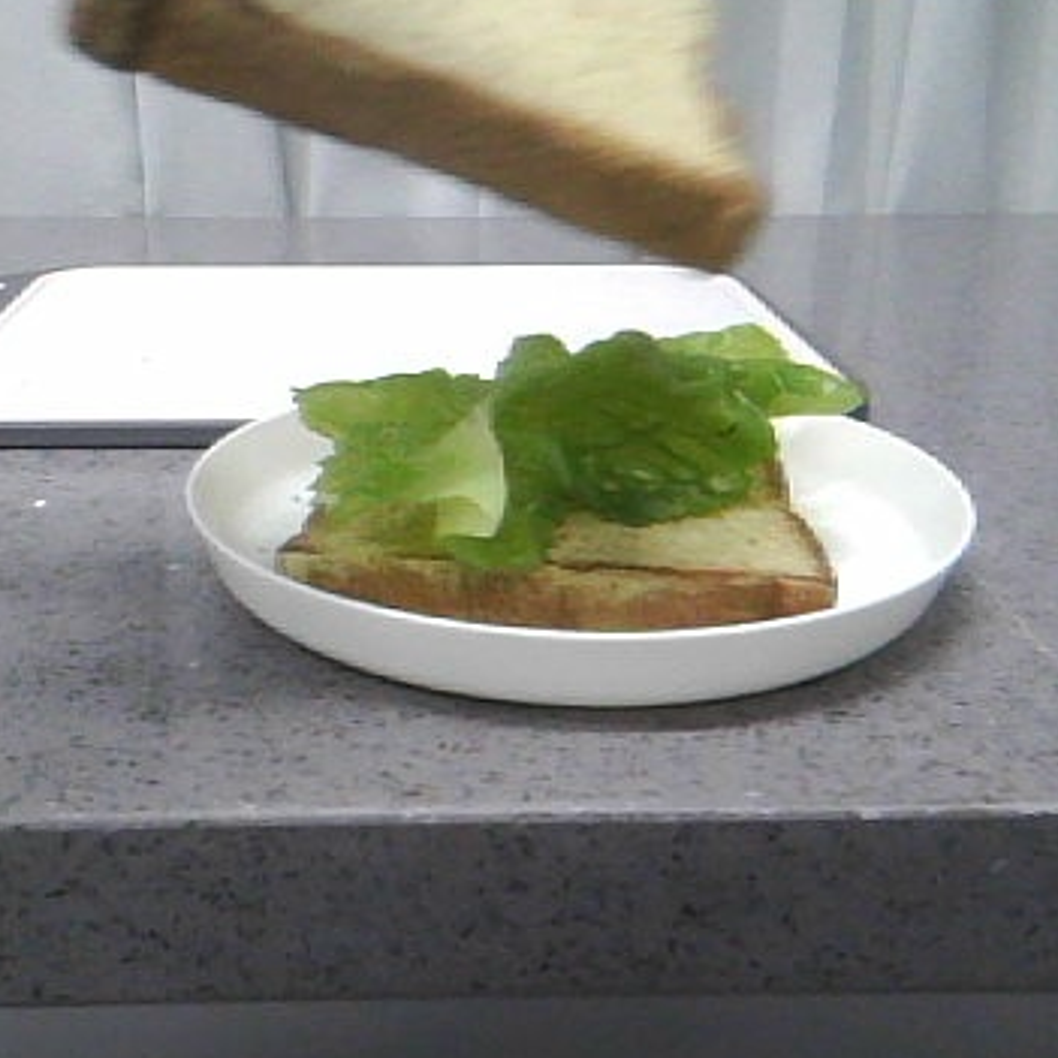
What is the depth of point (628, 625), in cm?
30.4
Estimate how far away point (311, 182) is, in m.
0.851
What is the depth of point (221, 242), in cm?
84.7
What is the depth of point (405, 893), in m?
0.267
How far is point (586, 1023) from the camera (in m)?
0.304
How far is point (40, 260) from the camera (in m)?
0.850
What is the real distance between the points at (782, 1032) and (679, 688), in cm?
8.1
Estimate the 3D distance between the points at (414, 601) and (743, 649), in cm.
7.0
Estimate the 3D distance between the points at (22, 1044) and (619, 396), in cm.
19.2
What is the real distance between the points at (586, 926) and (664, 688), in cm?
4.7
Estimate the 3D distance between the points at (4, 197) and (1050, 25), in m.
0.608
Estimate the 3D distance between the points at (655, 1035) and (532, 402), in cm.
14.4
